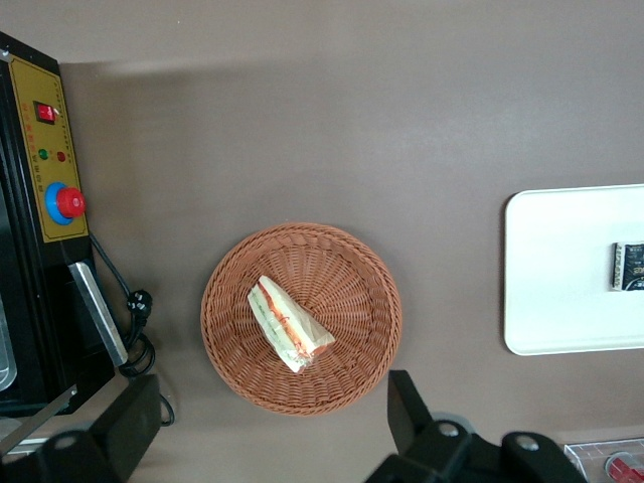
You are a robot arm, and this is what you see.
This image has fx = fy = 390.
[INFO] less depth (the sandwich at (287, 324) vs the cream tray at (552, 271)): The sandwich.
[INFO] dist the sandwich at (287, 324) to the spot at pixel (9, 311): 33.0 centimeters.
[INFO] the small black packet at (626, 267) depth (from camera): 59.5 centimeters.
[INFO] depth of the round reddish-brown wicker basket at (342, 271): 59.6 centimeters.
[INFO] camera-to-spot at pixel (335, 283) distance: 59.9 centimeters.
[INFO] the spot at pixel (61, 423) camera distance: 64.1 centimeters.
[INFO] more distant of the spot at pixel (259, 148) / the spot at pixel (9, 311): The spot at pixel (259, 148).
[INFO] the spot at pixel (140, 15) z distance from camera: 55.5 centimeters.
